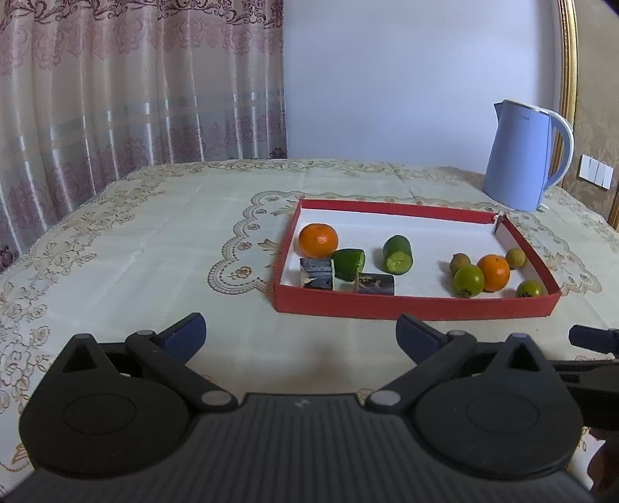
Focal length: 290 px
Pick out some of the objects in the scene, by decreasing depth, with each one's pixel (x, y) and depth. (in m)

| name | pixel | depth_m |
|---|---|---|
| blue electric kettle | [516, 177] | 0.466 |
| red shallow box | [435, 233] | 0.376 |
| orange tangerine | [316, 240] | 0.317 |
| green round fruit | [515, 258] | 0.292 |
| green cucumber piece | [398, 257] | 0.290 |
| green round fruit | [459, 260] | 0.288 |
| green cucumber piece | [347, 262] | 0.281 |
| dark sugarcane piece | [315, 273] | 0.260 |
| orange tangerine | [495, 269] | 0.260 |
| green round fruit | [469, 281] | 0.256 |
| dark sugarcane piece | [365, 283] | 0.244 |
| green round fruit | [530, 288] | 0.232 |

